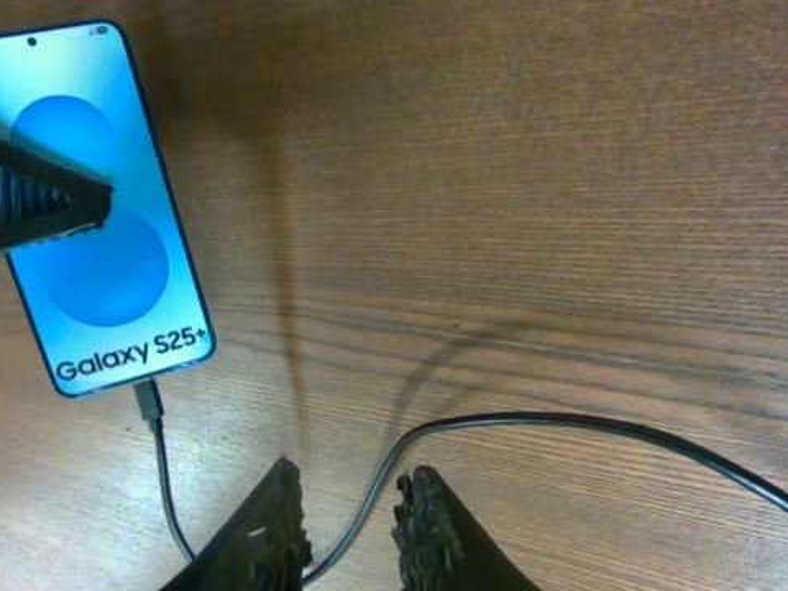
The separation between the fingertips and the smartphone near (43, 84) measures 21.8 centimeters.
